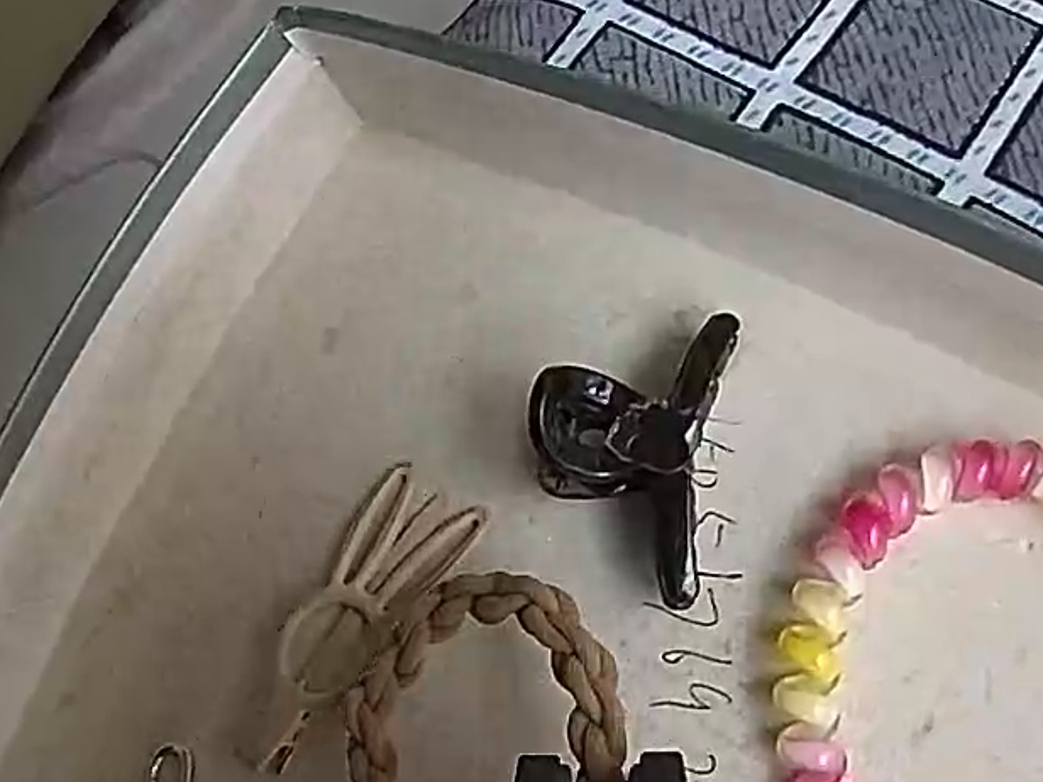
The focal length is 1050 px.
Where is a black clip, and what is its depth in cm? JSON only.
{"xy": [601, 437], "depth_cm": 15.0}
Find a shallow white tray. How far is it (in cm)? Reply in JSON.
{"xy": [385, 231], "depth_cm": 19.3}
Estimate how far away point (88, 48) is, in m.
0.934
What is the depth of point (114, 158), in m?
1.029
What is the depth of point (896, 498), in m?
0.148
